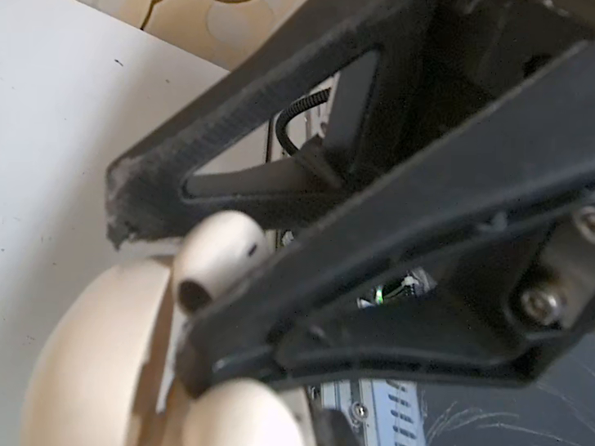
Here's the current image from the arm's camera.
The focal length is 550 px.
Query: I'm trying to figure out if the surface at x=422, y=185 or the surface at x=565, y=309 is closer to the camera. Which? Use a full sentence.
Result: When the surface at x=422, y=185 and the surface at x=565, y=309 are compared by distance to the camera, the closer is the surface at x=422, y=185.
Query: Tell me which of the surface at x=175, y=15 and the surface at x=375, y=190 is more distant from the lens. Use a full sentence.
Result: In terms of distance to the camera, between the surface at x=175, y=15 and the surface at x=375, y=190 the larger belongs to the surface at x=175, y=15.
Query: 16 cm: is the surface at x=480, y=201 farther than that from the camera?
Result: no
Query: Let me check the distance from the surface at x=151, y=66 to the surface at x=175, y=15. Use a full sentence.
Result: The direct distance between the surface at x=151, y=66 and the surface at x=175, y=15 works out to 13.8 cm.
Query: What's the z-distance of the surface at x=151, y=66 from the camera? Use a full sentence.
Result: The surface at x=151, y=66 sits 57.3 cm from the camera.
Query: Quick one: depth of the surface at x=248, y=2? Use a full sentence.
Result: Looking through the camera, the surface at x=248, y=2 is about 66.6 cm away.
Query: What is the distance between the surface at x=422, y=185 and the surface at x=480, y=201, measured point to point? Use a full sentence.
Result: The distance separating the surface at x=422, y=185 and the surface at x=480, y=201 is roughly 0.8 cm.
